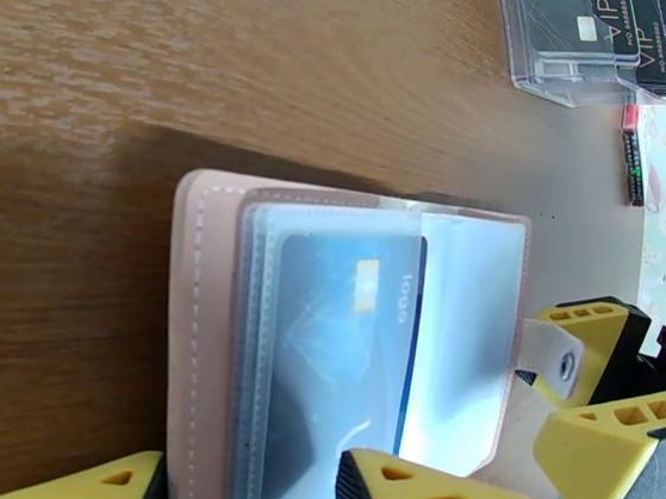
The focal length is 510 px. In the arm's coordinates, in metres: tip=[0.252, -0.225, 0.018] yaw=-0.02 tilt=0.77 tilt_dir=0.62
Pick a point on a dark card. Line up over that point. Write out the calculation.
Dark card: at (344, 342)
Where the gripper would land: (277, 462)
Error right in the image ≈ 0.015 m
Error up in the image ≈ 0.023 m
Image right, in the arm's axes = (cos(yaw), sin(yaw)) = (cos(-0.02), sin(-0.02)) = (1.000, -0.020)
Image up, in the arm's axes = (-sin(yaw), cos(yaw)) = (0.020, 1.000)
Move = error right × image right + error up × image up = 0.015 × (1.000, -0.020) + 0.023 × (0.020, 1.000) = (0.015, 0.023) m
Goal = tip + move = (0.252, -0.225) + (0.015, 0.023) = (0.267, -0.202) m
Length of the move = √(0.015² + 0.023²) = 0.027 m
Lined up before the move (within 0.02 m)? 0.027 ≥ 0.02, so no
